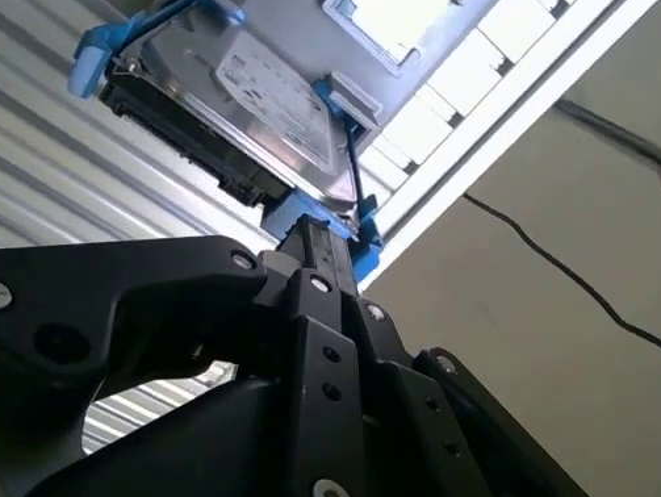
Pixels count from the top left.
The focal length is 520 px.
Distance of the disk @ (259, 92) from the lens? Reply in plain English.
21.7 cm, roughly.
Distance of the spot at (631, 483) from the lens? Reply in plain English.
191.6 cm, roughly.
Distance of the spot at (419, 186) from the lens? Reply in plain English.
35.9 cm, roughly.
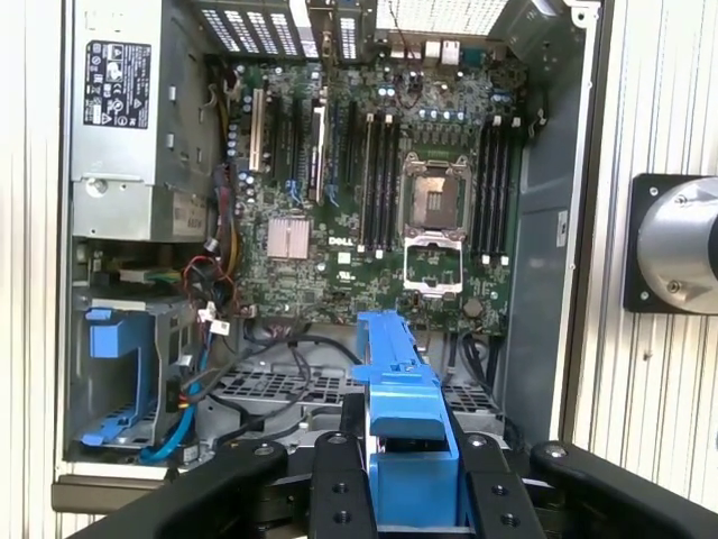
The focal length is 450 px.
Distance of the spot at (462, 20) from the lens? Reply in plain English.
41.5 cm, roughly.
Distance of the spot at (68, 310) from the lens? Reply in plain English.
35.8 cm, roughly.
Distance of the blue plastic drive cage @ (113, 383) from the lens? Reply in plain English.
42.3 cm, roughly.
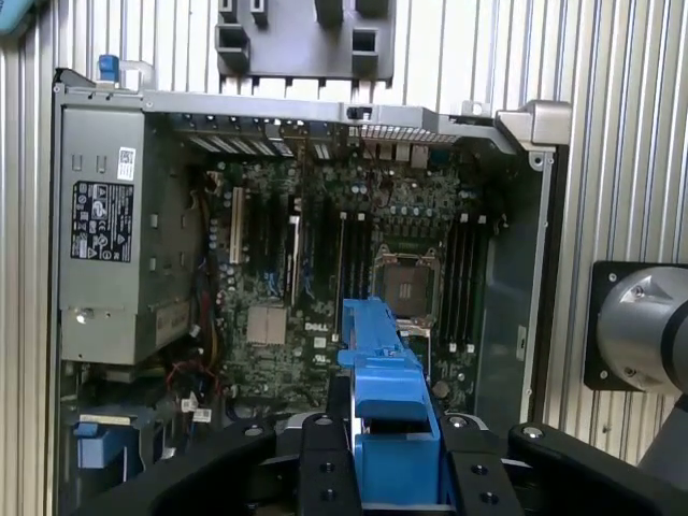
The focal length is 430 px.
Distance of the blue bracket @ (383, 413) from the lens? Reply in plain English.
11.5 cm, roughly.
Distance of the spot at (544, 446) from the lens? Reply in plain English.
10.6 cm, roughly.
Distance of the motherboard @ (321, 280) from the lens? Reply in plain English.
50.2 cm, roughly.
